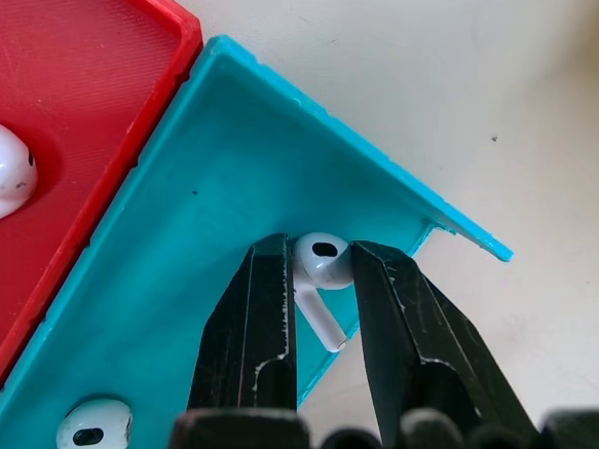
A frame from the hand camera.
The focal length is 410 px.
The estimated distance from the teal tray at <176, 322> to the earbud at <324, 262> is 42 mm.
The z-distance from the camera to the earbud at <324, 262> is 94 mm.
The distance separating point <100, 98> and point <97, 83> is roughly 3 mm.
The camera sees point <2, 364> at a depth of 77 mm.
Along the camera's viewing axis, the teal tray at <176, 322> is 104 mm out.
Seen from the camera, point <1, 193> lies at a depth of 77 mm.
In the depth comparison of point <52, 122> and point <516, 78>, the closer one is point <52, 122>.
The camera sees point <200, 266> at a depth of 101 mm.
